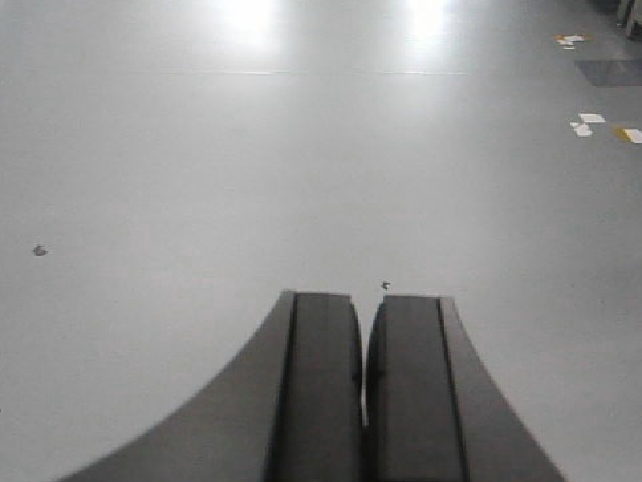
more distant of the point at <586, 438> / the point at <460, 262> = the point at <460, 262>
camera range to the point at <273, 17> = 2.23 m
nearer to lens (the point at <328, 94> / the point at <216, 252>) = the point at <216, 252>
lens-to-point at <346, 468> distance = 0.09 m
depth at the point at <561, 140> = 1.82 m
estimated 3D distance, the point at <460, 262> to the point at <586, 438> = 0.45 m
